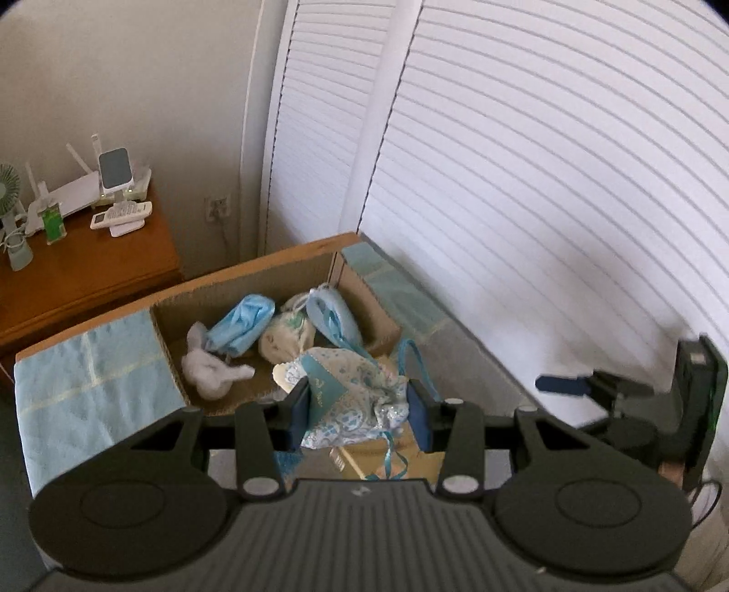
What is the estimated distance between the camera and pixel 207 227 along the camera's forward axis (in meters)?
0.967

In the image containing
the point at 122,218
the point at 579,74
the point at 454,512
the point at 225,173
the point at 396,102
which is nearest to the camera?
the point at 454,512

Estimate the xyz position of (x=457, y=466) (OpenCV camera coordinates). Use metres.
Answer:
(0.021, 0.035, 0.066)

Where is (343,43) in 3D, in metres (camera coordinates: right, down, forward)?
(-0.032, -0.502, 0.504)

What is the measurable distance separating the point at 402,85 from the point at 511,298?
341 millimetres

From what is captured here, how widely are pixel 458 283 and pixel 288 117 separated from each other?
0.602 meters

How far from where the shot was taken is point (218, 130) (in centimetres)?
76.9

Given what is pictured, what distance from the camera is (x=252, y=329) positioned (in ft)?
1.087

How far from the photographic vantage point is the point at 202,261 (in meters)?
1.038

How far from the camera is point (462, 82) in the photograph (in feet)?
1.138

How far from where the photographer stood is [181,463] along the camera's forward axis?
0.201 ft

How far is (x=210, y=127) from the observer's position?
0.747 meters

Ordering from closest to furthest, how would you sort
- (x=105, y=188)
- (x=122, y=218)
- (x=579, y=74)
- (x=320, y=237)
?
(x=579, y=74)
(x=105, y=188)
(x=122, y=218)
(x=320, y=237)

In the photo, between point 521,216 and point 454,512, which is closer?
point 454,512

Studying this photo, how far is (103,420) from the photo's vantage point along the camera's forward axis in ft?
0.853

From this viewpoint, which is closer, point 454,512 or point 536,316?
point 454,512

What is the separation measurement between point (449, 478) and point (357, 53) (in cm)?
65.0

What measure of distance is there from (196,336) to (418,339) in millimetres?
266

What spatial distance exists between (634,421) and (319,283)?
1.225 ft

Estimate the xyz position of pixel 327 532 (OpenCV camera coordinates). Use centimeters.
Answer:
(-0.6, 3.8, 4.7)

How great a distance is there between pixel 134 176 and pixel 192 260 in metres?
0.419

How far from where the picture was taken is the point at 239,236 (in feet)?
3.501

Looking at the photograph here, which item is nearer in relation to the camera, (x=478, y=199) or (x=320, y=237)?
(x=478, y=199)
